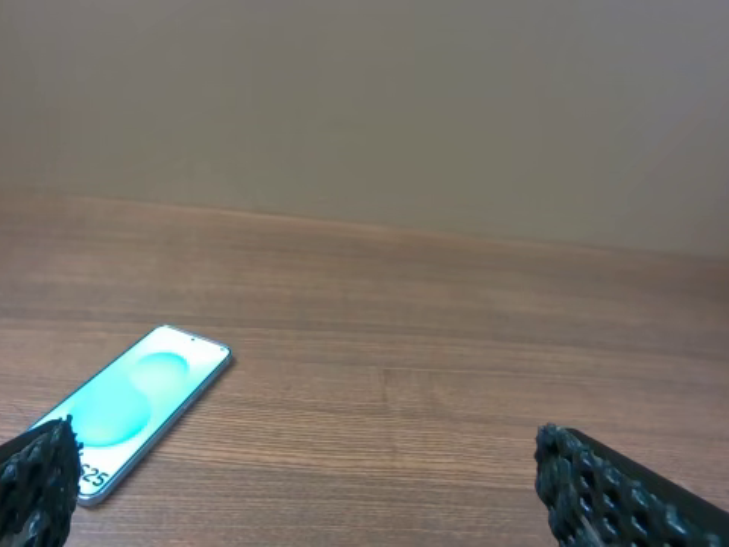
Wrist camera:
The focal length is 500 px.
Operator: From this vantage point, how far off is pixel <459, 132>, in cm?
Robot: around 59.6 cm
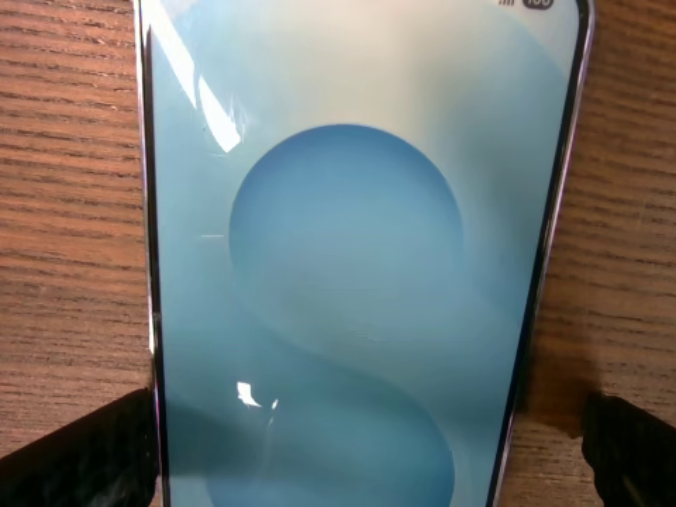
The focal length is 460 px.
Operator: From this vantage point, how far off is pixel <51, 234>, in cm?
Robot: around 9.3 cm
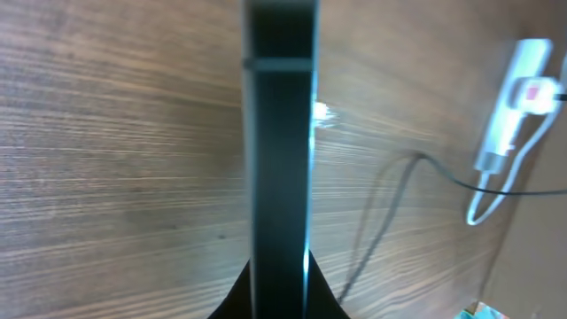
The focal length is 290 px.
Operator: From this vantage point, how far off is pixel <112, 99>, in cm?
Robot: around 13.6 cm
